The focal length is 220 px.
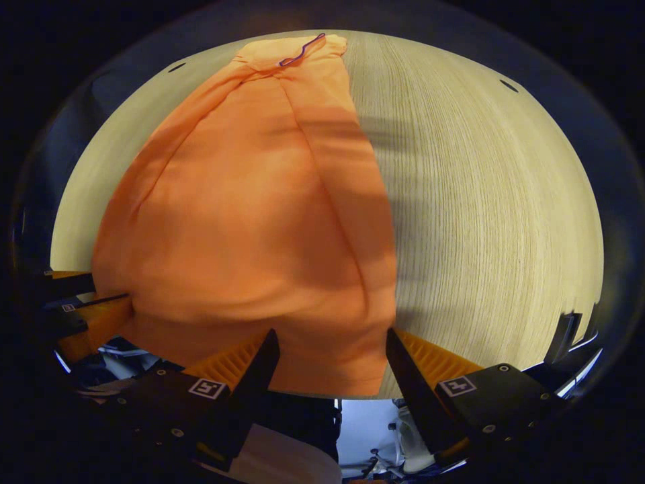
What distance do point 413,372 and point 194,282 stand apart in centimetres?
15.6

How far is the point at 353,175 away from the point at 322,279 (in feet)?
0.28

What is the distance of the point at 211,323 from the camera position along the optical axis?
13.3cm

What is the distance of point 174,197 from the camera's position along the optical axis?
0.481 feet

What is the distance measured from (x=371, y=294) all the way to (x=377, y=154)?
0.12 metres

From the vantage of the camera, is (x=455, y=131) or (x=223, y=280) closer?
(x=223, y=280)

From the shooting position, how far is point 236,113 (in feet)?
0.54

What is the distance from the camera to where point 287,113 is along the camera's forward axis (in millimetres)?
161

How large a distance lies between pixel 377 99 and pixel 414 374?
0.27 metres

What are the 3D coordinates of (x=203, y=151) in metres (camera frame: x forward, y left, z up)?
(0.155, 0.106, 0.092)

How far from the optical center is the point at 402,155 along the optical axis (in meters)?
0.16

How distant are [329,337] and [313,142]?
0.534 ft

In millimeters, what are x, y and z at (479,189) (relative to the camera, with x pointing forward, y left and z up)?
(151, -141, 55)

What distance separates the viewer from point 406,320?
0.14 meters

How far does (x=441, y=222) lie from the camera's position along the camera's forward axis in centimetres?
14.7

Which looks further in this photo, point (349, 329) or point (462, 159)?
point (462, 159)

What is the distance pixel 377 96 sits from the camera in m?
0.18

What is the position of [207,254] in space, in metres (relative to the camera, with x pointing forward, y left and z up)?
(0.141, 0.084, -0.010)

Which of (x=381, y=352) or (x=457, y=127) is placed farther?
(x=457, y=127)

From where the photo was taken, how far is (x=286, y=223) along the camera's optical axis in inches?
5.64

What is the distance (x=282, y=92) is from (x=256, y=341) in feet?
0.83
